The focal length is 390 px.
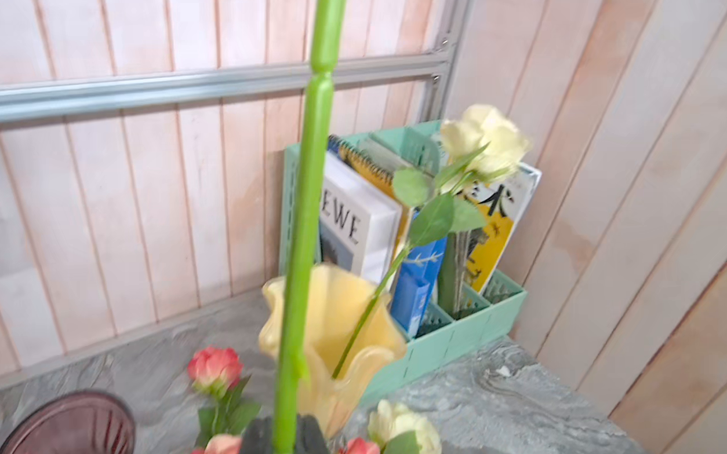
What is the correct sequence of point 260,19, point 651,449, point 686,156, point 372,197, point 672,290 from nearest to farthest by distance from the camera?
point 372,197, point 260,19, point 686,156, point 672,290, point 651,449

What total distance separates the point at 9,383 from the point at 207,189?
1.250 ft

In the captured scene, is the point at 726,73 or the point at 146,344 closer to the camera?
the point at 726,73

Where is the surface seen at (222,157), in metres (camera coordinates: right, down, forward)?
(-0.224, -0.101, 0.575)

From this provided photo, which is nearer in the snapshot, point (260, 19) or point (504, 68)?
point (260, 19)

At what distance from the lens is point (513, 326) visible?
774mm

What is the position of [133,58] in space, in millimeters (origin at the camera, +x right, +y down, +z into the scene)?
(-290, -200, 434)

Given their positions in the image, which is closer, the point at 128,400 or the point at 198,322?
the point at 128,400

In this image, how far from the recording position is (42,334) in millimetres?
512

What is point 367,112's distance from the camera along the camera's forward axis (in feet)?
2.349

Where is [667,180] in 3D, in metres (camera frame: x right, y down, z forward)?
(0.365, -0.056, 0.576)

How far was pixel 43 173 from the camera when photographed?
16.65 inches

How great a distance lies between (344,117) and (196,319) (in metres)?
0.415

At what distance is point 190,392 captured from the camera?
52.1cm

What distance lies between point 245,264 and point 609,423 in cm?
58.9

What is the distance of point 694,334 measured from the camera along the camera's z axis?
1.942 ft

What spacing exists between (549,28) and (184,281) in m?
0.675

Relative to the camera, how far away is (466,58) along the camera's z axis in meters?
0.719

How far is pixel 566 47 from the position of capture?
612 mm

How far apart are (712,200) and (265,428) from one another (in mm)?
626

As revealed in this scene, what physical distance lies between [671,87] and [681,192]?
11.9 centimetres

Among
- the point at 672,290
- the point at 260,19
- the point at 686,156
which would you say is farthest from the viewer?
the point at 672,290

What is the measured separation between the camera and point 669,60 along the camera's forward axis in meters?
0.544
